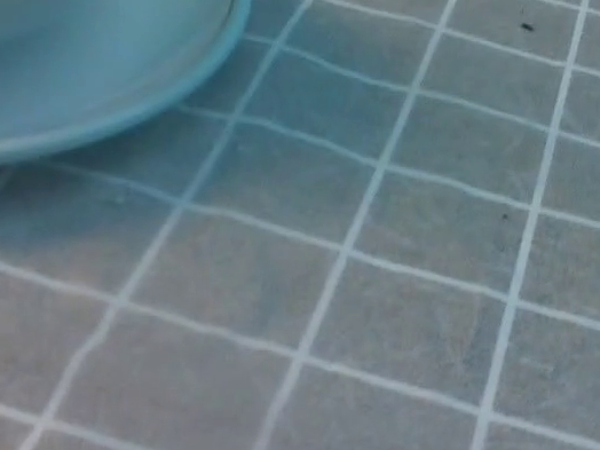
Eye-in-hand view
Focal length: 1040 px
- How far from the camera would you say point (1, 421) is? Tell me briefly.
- Close to 249 mm.
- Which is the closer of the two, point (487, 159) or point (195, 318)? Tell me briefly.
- Closer: point (195, 318)
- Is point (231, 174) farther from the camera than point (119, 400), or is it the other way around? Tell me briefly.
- I think point (231, 174).
